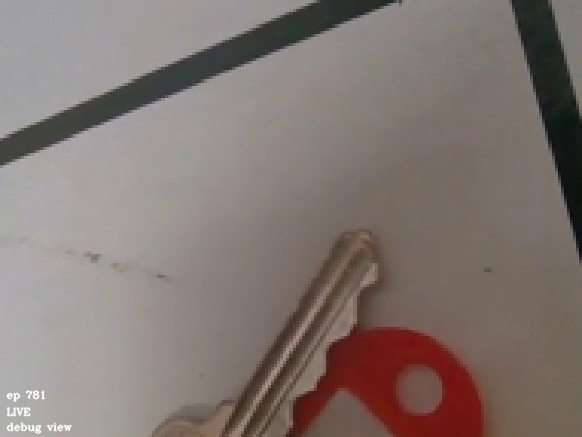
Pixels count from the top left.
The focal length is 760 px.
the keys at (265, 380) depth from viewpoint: 3.8 inches
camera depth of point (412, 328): 3.6 inches
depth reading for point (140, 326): 4.2 inches
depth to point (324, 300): 3.8 inches
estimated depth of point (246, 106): 4.0 inches
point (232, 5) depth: 4.1 inches
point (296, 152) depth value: 3.9 inches
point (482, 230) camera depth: 3.5 inches
